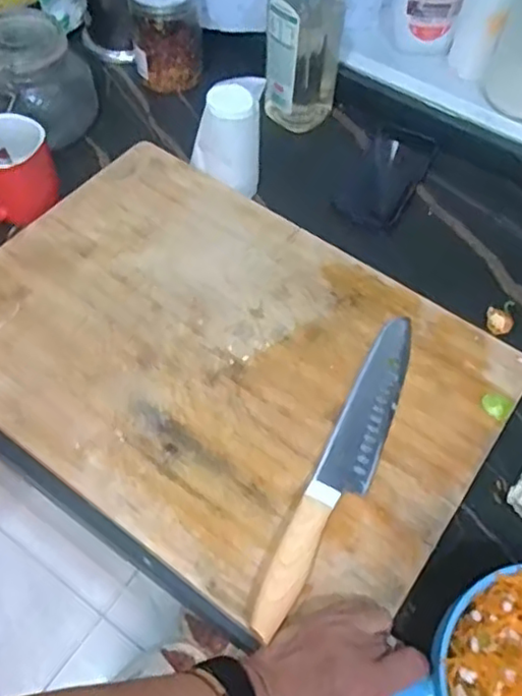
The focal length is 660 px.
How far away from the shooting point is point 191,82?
0.819 meters

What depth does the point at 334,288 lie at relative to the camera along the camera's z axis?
2.117ft

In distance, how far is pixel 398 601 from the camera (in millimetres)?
501

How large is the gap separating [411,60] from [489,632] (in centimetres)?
63.4

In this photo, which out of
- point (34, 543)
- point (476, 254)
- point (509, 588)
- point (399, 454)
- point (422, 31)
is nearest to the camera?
point (509, 588)

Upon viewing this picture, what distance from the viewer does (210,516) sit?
0.540 meters

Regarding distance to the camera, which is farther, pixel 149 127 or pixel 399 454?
pixel 149 127

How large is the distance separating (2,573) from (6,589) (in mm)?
30

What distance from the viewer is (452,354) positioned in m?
0.609

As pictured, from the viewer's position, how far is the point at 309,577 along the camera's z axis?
506mm

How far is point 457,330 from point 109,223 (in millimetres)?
362

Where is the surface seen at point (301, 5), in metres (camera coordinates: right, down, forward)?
(0.043, -0.361, 0.680)

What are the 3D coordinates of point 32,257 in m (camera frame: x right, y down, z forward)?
(-0.222, -0.088, 0.645)

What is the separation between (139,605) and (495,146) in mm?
983

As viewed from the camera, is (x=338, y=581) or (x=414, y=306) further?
(x=414, y=306)

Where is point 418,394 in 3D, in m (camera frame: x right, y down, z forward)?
(0.139, 0.041, 0.584)

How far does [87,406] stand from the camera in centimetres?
57.4

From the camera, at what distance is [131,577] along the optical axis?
1250 millimetres

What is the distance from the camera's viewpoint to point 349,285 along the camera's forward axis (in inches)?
25.53

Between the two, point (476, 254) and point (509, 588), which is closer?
point (509, 588)

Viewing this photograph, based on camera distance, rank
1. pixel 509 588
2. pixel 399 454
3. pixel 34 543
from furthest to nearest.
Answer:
pixel 34 543
pixel 399 454
pixel 509 588

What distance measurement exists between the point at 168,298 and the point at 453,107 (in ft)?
1.337

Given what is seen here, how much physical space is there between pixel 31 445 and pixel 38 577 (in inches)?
32.40
